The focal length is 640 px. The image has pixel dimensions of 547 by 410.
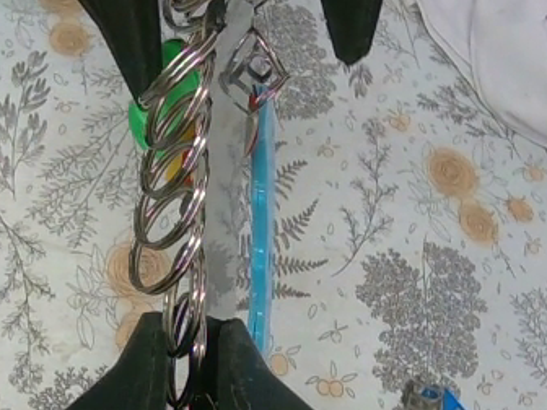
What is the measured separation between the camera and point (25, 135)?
387 mm

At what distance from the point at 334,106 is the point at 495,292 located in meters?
0.167

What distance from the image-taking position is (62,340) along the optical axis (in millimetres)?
336

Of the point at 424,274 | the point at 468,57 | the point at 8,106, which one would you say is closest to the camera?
the point at 8,106

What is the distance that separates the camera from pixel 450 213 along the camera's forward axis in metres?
0.454

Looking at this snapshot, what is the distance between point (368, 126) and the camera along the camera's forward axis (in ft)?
1.540

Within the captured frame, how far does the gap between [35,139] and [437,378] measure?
288 mm

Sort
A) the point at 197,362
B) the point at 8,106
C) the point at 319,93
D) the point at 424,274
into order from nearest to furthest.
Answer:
the point at 197,362 < the point at 8,106 < the point at 424,274 < the point at 319,93

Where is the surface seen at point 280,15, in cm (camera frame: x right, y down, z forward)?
(0.4, -14.2, 49.5)

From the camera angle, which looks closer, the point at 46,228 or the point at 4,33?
the point at 46,228

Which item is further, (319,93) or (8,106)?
(319,93)

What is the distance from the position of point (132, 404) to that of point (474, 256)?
0.387 metres

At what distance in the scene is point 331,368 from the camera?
376 mm

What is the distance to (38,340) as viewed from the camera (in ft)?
1.089

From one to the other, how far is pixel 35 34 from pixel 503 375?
377mm

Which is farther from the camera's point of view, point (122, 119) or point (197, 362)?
point (122, 119)

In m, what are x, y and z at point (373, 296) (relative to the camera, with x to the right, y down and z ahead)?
(0.062, 0.058, 0.406)

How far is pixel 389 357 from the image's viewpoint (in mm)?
391

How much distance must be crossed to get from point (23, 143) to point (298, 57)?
0.209 metres

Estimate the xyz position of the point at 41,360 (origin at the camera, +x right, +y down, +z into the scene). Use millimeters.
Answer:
(-125, 84, 328)

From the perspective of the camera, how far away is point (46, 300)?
0.344m

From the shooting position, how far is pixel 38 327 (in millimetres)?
335

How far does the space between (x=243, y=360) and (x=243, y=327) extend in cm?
2.2
